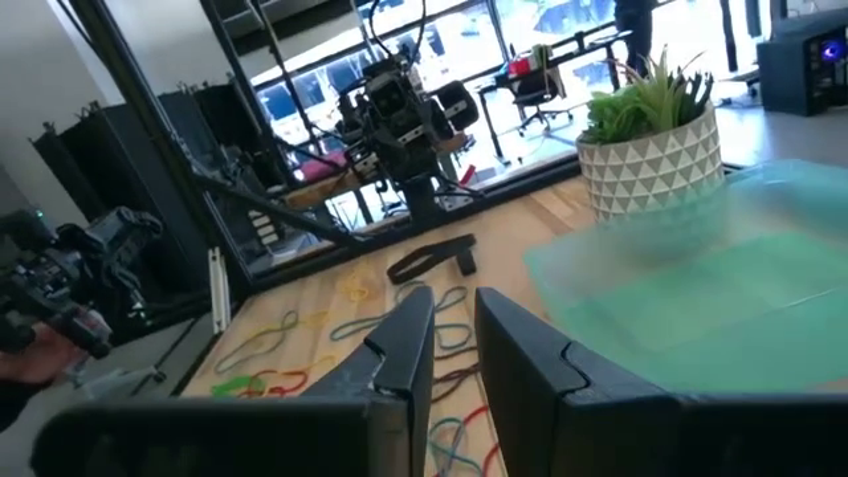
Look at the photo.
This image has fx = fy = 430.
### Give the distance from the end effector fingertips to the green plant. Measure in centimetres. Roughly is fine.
About 38 cm straight-line.

